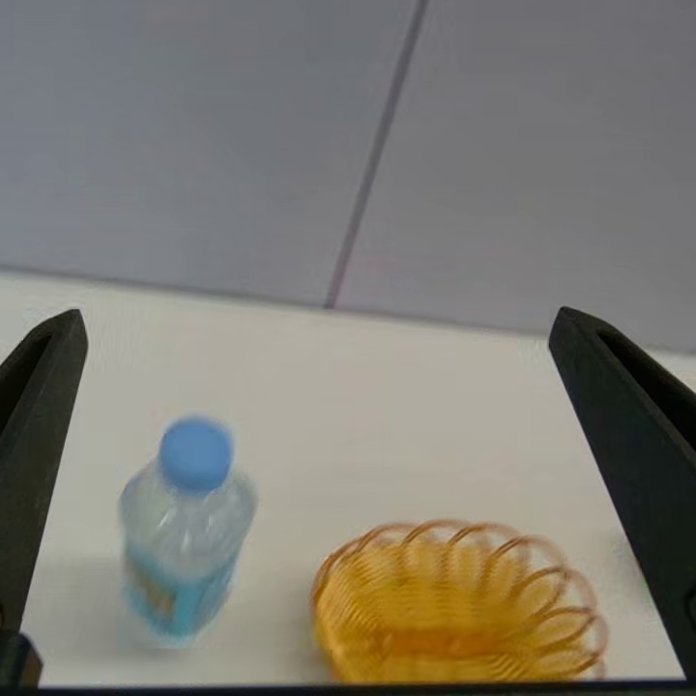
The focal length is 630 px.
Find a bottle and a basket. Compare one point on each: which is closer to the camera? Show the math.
Bottle: at (187, 499), depth ≈ 29.1 cm
Basket: at (452, 600), depth ≈ 41.9 cm
Comparison: 29.1 < 41.9
Answer: bottle
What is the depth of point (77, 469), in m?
0.46
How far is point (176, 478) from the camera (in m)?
0.28
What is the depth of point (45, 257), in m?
0.58
